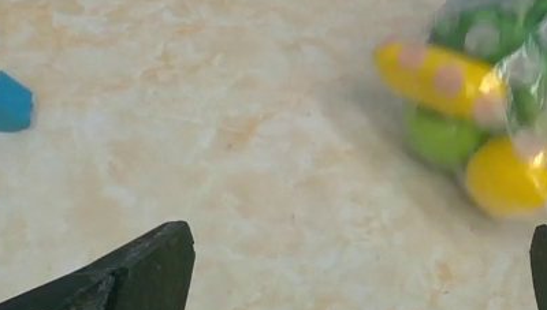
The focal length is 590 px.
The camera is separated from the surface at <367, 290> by 44.1 centimeters.
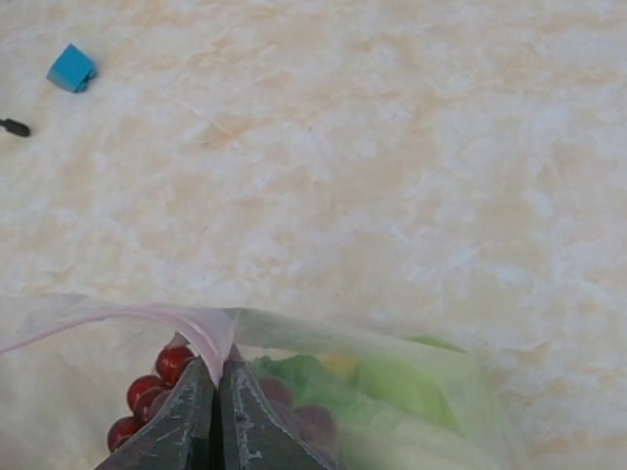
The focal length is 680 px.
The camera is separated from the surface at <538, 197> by 48.0 centimeters.
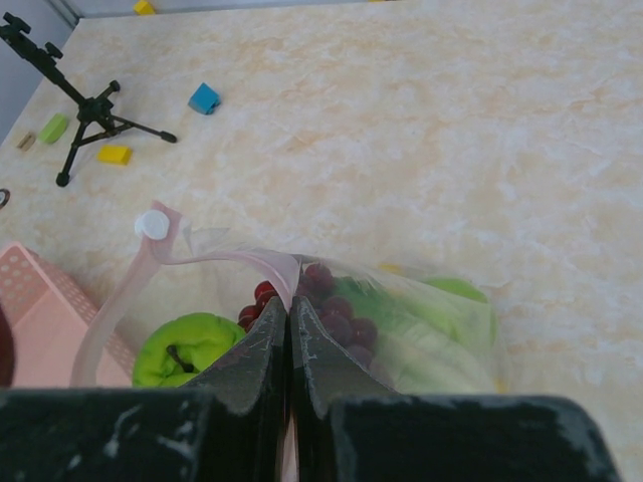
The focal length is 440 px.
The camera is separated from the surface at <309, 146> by 54.5 centimeters.
